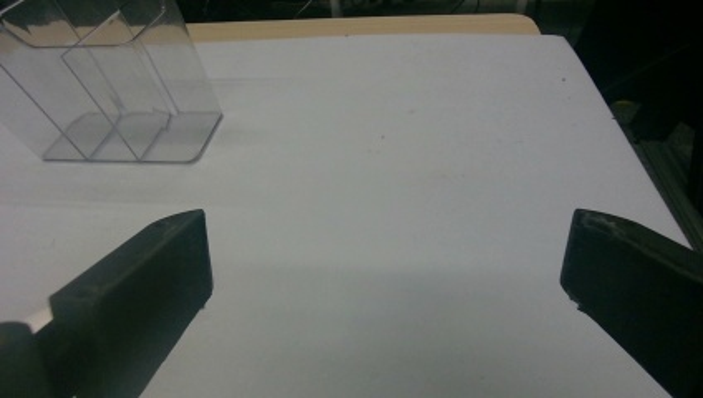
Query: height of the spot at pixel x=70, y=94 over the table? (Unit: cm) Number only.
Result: 5.2
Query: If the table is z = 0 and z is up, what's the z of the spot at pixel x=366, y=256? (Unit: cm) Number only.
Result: 0.0
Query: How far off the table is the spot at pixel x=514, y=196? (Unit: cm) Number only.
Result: 0.0
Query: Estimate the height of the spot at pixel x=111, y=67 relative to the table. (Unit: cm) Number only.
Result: 6.5
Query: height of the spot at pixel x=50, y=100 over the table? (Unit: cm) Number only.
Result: 4.9
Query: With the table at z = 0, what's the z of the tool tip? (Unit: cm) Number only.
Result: 7.5
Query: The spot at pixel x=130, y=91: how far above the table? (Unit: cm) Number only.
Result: 4.5
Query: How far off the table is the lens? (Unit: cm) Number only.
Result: 16.5
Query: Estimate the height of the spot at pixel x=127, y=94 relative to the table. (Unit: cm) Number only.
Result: 4.4
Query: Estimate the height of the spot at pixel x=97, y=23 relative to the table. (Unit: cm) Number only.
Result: 8.2
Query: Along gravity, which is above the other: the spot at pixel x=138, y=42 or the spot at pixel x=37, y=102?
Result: spot at pixel x=138, y=42
